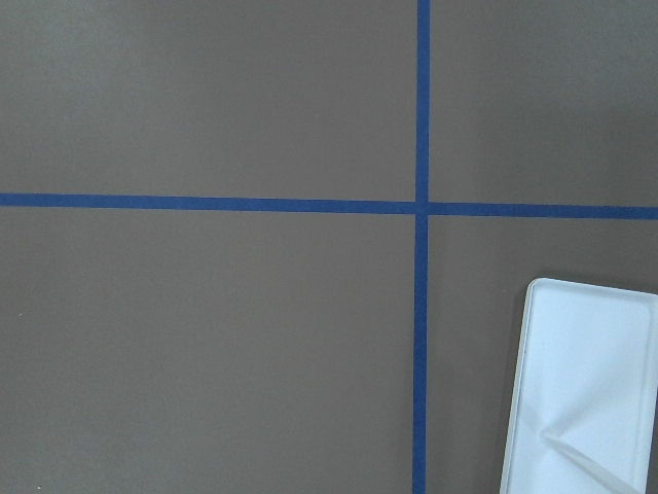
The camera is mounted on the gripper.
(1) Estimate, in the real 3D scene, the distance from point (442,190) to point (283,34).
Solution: 17.5 cm
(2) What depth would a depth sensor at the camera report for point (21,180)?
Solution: 36.8 cm
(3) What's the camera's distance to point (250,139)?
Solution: 37.2 cm
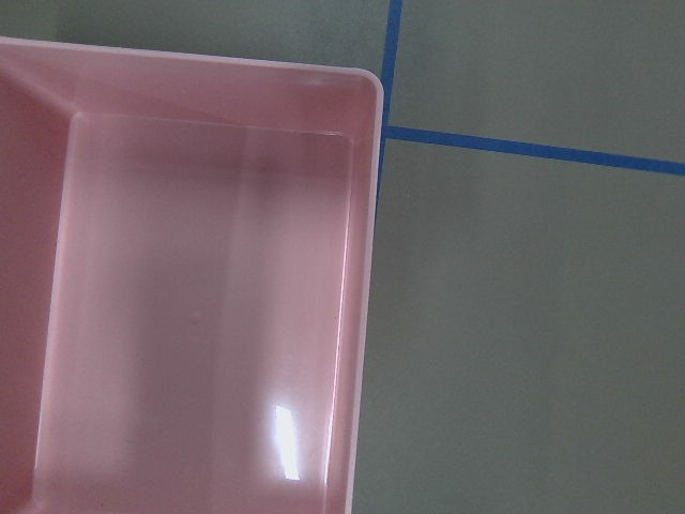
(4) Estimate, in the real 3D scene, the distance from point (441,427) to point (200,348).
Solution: 19.7 cm
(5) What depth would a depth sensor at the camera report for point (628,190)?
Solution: 39.9 cm
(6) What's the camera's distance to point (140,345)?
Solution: 37.8 cm
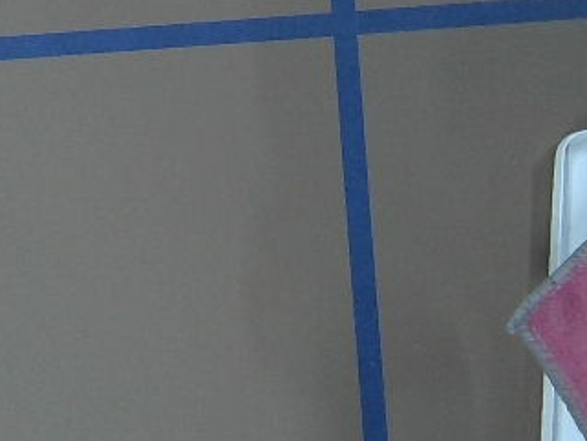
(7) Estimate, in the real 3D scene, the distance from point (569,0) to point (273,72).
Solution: 12.6 cm
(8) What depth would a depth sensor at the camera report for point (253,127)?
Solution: 35.3 cm
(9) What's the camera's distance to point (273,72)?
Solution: 35.3 cm
